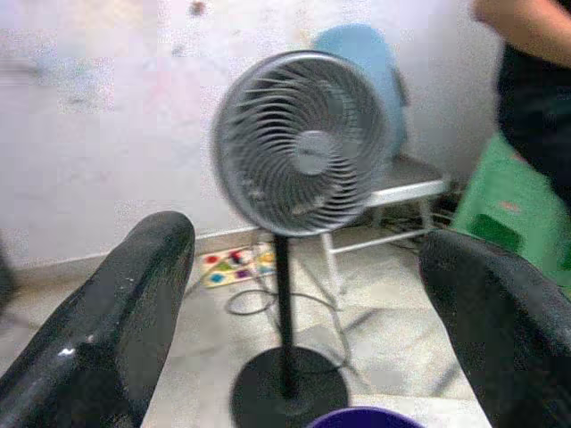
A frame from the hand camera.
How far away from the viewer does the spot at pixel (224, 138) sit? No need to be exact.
Approximately 47 centimeters.
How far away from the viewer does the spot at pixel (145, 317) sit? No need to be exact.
Approximately 7 centimeters.
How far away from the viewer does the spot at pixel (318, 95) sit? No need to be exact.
Approximately 50 centimeters.
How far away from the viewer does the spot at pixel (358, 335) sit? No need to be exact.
Approximately 104 centimeters.
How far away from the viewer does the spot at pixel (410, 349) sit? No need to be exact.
Approximately 100 centimeters.
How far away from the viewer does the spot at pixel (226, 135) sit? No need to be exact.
Approximately 47 centimeters.
